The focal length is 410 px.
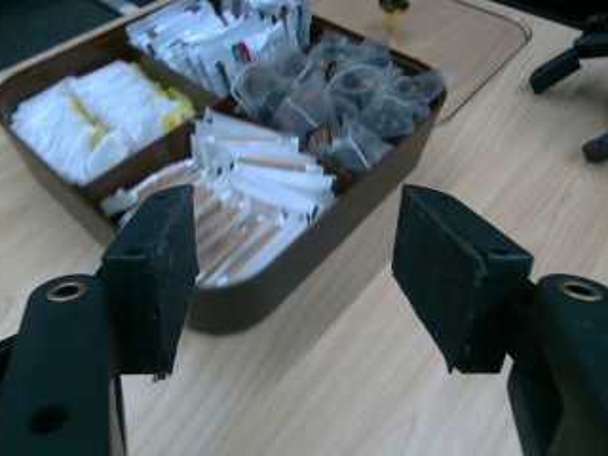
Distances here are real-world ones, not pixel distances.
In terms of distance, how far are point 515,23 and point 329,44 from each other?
283 mm

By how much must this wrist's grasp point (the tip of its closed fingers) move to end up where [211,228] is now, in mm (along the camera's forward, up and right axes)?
(124, 1, -54)

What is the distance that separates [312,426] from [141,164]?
7.77 inches

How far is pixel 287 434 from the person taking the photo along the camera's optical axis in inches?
8.61

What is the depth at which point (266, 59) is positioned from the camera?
32.9 centimetres

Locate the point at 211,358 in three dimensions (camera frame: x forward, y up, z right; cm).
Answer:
(23.8, -7.7, -5.5)

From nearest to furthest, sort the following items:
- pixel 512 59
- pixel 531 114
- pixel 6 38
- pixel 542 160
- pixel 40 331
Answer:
pixel 40 331 → pixel 542 160 → pixel 531 114 → pixel 512 59 → pixel 6 38

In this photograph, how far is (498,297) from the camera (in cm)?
7.9

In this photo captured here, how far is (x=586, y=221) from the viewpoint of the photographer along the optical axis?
0.322 metres

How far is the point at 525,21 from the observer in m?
0.494

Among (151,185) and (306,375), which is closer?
(306,375)

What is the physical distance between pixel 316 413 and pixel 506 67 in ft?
1.290

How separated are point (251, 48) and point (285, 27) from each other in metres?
0.042

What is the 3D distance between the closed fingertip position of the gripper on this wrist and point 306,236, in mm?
117

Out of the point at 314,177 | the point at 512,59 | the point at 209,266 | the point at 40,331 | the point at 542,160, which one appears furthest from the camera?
the point at 512,59

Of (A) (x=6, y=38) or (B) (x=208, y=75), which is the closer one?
(B) (x=208, y=75)

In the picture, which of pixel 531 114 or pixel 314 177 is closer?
pixel 314 177

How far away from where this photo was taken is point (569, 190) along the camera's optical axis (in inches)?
13.38

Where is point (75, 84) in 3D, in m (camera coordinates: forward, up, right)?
(0.316, 0.116, -0.185)

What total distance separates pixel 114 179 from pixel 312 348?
0.168 metres

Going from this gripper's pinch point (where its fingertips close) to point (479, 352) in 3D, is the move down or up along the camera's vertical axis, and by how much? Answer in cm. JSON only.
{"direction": "down", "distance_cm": 2.2}

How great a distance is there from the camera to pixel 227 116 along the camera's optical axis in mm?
302

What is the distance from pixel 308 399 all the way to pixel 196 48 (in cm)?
26.8

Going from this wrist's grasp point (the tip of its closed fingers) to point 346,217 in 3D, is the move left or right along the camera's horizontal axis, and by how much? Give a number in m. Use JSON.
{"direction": "right", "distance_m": 0.027}

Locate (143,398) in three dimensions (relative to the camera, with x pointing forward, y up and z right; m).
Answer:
(0.222, -0.095, -0.090)

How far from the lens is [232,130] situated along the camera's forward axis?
0.919 feet

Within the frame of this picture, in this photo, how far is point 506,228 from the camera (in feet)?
1.024
